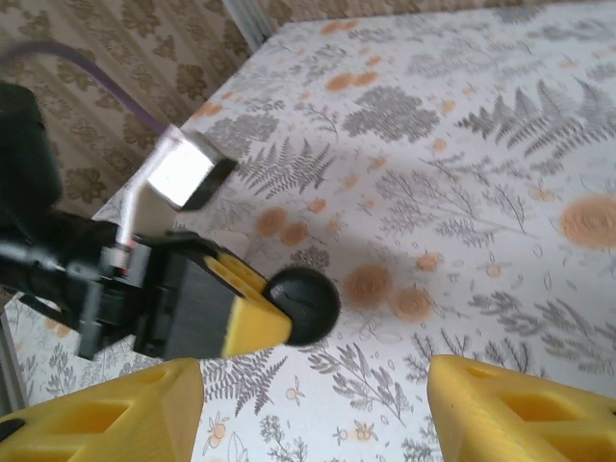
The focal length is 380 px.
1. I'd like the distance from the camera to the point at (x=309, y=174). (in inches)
Depth: 17.1 in.
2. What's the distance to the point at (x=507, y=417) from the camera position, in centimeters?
About 6.2 cm from the camera.
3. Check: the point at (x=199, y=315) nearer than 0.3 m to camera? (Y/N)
Y
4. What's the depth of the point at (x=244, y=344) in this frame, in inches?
Roughly 8.1 in from the viewpoint.
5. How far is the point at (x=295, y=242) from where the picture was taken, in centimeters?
It's about 38.3 cm away.
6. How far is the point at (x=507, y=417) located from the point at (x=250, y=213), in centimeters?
Around 39.7 cm, point to point.
